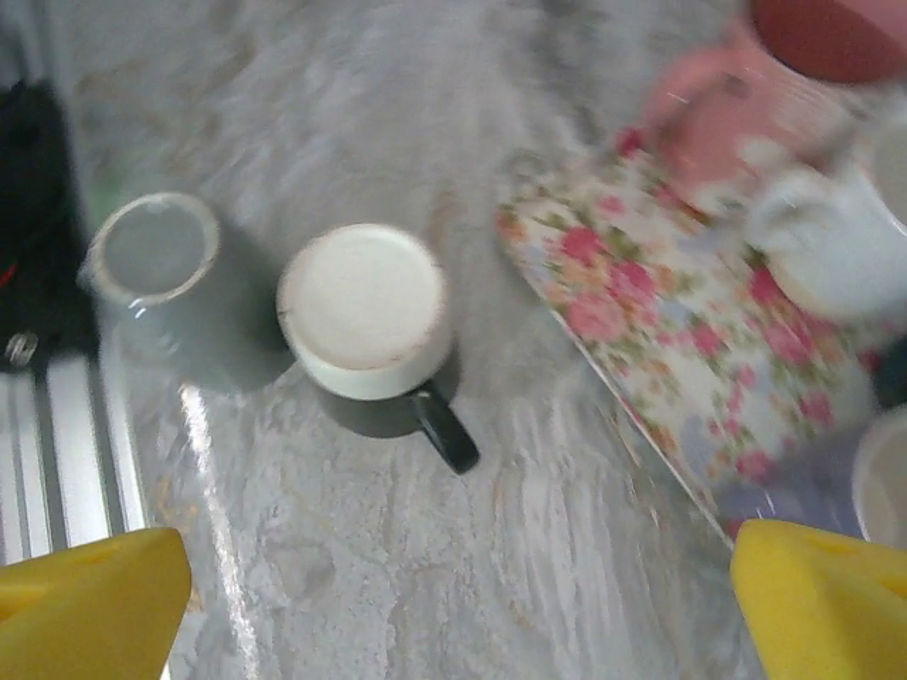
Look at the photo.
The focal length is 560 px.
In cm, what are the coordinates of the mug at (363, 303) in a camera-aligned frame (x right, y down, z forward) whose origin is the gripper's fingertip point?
(-3.8, -5.0, 13.1)

